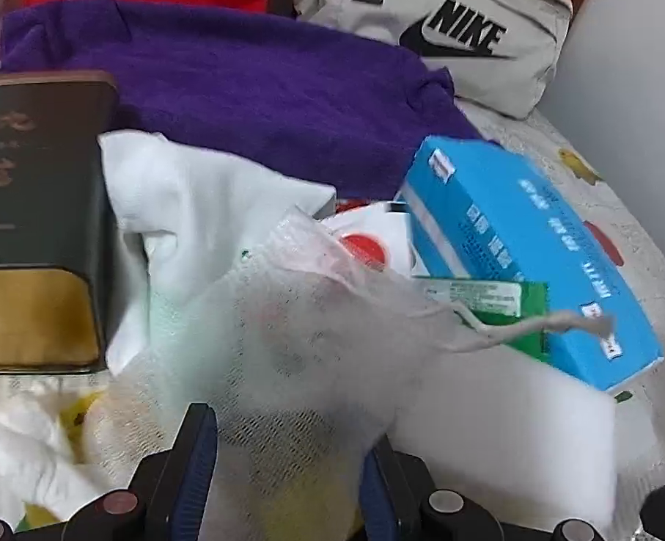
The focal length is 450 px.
Of point <601, 42> and point <140, 121>, the one with the larger depth is point <601, 42>.
In camera coordinates, point <488, 243> has a depth of 19.9cm.
Point <26, 391> and point <548, 199> differ in depth, and the closer of them is point <26, 391>.
Seen from the camera, point <15, 381> lies at a depth of 13.2cm.
